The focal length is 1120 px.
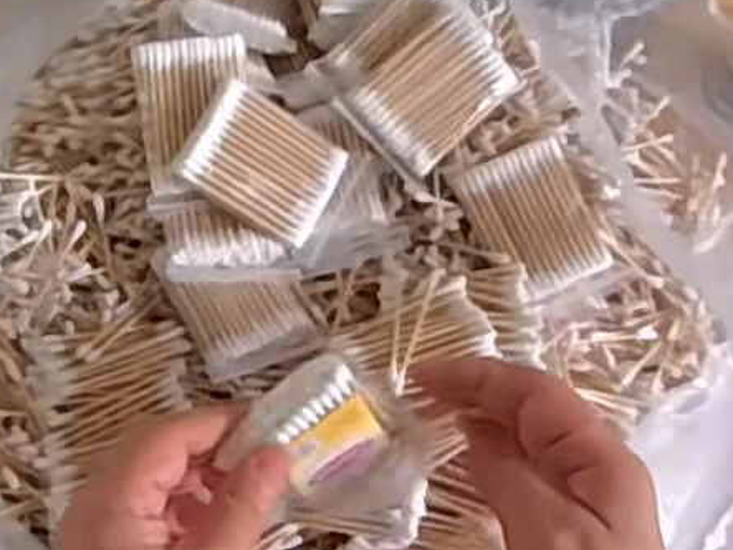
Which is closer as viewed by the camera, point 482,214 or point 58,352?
point 58,352

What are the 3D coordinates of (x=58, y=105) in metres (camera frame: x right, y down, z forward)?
(-0.163, -0.090, 0.584)

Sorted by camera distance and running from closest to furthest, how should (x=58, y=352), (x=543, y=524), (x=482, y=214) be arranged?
1. (x=543, y=524)
2. (x=58, y=352)
3. (x=482, y=214)

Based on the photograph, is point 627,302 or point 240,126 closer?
point 240,126

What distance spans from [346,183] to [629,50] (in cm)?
18.8

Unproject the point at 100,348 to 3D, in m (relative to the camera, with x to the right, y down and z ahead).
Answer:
(-0.129, 0.036, 0.531)

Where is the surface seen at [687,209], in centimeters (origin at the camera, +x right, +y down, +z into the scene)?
(17.0, -3.4, 62.3)

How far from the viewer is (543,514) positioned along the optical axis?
395 millimetres

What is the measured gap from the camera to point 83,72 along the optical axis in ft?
1.95

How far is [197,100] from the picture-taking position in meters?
0.55

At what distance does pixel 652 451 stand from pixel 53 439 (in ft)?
0.96

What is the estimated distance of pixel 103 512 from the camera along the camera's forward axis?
36.6 centimetres

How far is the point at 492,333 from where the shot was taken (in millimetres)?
530

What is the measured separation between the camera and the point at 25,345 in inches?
20.54

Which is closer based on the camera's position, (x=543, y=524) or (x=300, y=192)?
(x=543, y=524)

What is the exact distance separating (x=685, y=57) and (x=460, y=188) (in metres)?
0.14

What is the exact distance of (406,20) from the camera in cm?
58.7

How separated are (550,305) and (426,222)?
0.254 ft

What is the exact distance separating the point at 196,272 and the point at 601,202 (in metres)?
0.21

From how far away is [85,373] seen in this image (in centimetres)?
52.0

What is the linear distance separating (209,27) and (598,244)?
230 millimetres

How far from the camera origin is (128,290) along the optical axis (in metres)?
0.56

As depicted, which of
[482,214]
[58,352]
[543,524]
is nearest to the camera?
[543,524]
